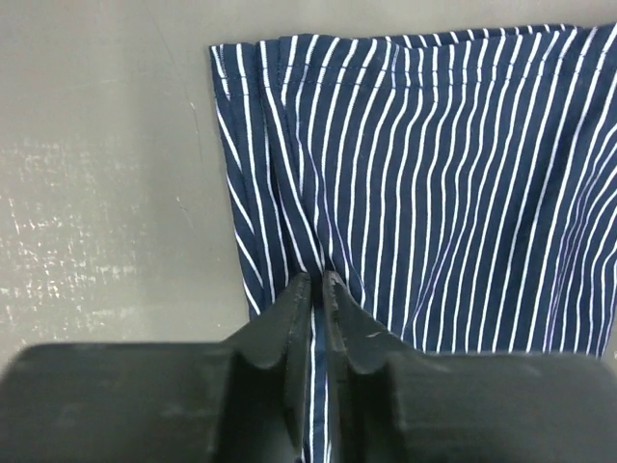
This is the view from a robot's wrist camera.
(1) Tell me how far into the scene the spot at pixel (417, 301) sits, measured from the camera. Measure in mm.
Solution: About 164 millimeters from the camera.
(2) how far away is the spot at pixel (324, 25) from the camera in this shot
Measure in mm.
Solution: It's about 135 millimeters away.
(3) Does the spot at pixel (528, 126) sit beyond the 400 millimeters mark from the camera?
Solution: No.
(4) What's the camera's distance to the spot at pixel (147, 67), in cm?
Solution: 12.5 centimeters from the camera.
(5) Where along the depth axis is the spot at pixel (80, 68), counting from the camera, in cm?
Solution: Roughly 12.0 centimeters from the viewpoint.
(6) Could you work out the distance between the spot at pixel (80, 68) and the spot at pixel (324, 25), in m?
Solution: Just about 0.083 meters.
